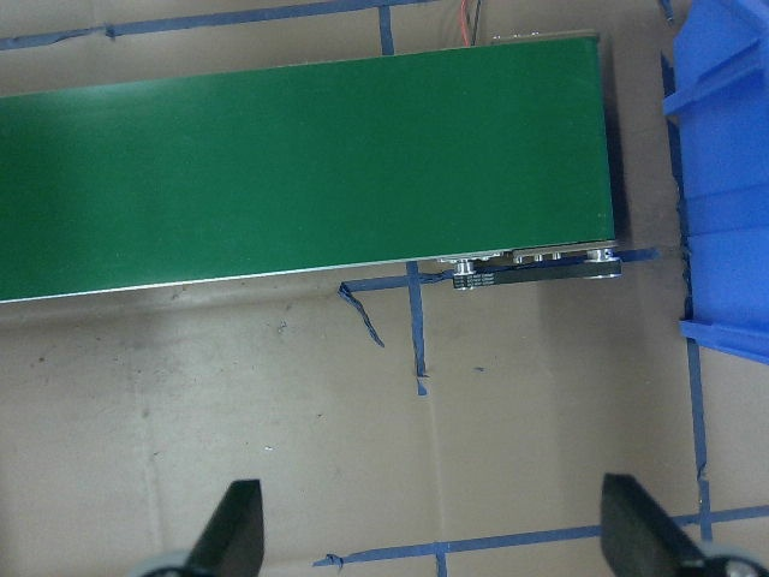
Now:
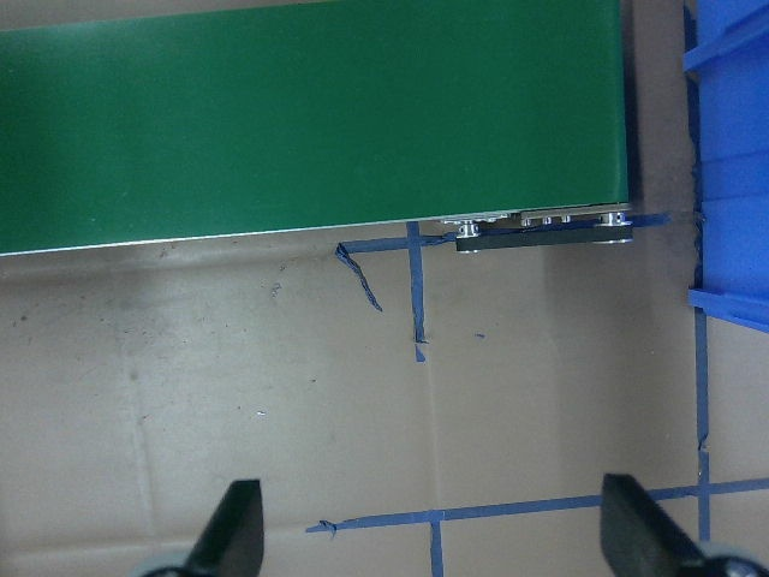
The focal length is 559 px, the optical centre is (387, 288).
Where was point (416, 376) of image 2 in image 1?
[418, 410]
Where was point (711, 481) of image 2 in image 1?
[712, 509]
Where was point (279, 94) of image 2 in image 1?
[283, 146]
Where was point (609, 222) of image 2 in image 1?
[598, 259]
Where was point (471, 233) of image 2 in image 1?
[467, 271]
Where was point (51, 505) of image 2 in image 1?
[64, 542]
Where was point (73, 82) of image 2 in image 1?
[93, 138]
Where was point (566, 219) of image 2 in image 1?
[556, 256]
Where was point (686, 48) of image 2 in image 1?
[665, 94]
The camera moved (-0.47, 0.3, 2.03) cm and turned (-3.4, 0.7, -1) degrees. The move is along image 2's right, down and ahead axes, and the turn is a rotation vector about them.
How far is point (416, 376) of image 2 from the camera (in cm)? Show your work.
In image 1: (418, 410)
Lens distortion: small
Without the rotation = (418, 410) rotated by (3.4, -0.7, 1) degrees = (409, 376)
Shift in x = 409 - 416 = -7 px, too small to triangulate
Depth ≈ 47.5 cm
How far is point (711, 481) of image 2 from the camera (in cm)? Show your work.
In image 1: (712, 509)
Lens distortion: small
Without the rotation = (712, 509) rotated by (3.4, -0.7, 1) degrees = (693, 475)
Shift in x = 693 - 711 = -18 px
Pixels from centre = 693 - 387 = 306 px
Depth = (focal length · move right - pixels from centre · move ahead) / shift = (559 · (-0.47) - 306 · 2.03) / (-18) = (-262.73 - 621.18) / (-18) = -883.91 / (-18) = 49.1 cm
